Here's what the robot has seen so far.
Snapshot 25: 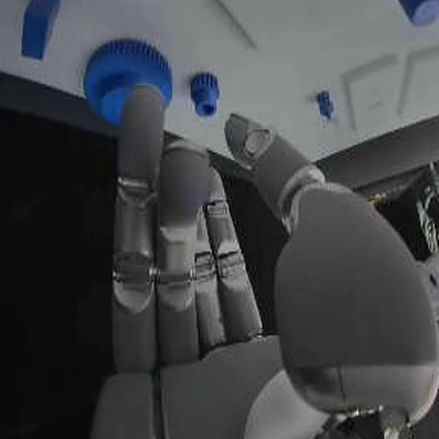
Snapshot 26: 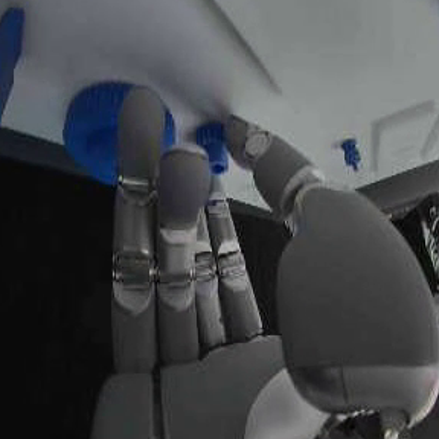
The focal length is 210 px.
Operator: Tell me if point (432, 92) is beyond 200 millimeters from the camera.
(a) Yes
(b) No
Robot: b
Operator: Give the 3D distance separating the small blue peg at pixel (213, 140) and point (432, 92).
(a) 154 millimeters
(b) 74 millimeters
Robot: a
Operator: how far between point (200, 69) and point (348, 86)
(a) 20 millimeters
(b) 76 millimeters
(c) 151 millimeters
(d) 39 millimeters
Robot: b
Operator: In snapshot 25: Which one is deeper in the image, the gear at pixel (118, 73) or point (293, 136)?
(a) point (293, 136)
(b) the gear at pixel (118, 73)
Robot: a
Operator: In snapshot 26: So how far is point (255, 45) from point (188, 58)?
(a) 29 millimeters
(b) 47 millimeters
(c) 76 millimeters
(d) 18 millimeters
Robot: a
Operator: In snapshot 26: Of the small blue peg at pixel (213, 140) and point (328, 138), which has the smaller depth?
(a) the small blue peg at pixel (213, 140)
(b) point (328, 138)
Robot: a
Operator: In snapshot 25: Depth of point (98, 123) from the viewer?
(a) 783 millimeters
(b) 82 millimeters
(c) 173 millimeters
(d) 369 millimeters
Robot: c
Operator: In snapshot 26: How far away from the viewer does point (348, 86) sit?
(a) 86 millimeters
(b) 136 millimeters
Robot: a
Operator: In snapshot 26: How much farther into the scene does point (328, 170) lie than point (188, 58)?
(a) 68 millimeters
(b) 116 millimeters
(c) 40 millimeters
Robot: b
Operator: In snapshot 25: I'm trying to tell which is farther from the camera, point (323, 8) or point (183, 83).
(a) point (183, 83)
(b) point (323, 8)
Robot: a
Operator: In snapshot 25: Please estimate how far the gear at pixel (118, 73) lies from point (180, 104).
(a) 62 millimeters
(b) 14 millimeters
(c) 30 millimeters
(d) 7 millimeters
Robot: a
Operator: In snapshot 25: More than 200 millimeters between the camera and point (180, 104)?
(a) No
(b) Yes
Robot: a
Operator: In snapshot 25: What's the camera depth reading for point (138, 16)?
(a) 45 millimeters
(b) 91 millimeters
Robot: b
